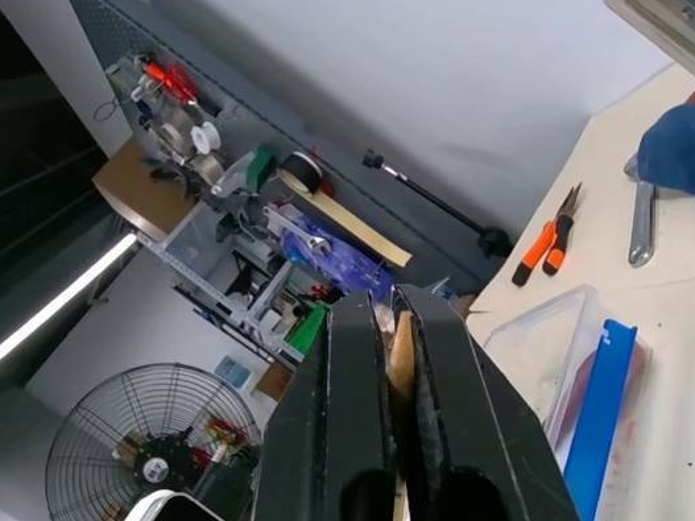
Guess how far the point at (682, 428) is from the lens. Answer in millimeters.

About 304mm.

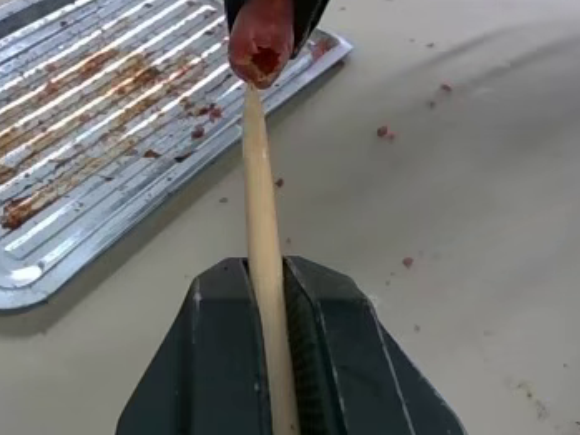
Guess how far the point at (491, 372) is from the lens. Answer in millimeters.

About 214mm.

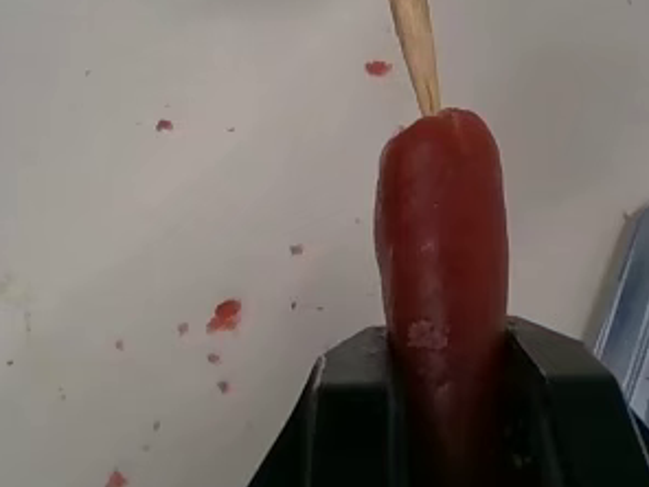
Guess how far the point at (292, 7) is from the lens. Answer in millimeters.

About 216mm.

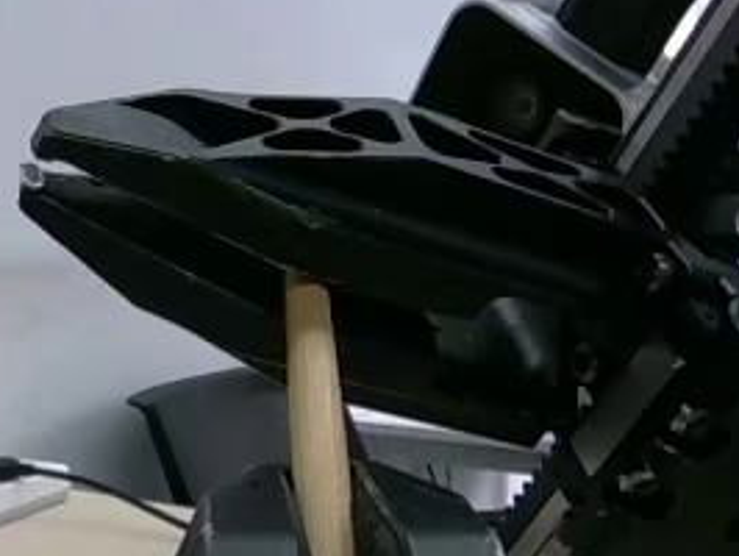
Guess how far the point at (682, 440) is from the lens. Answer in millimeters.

About 140mm.

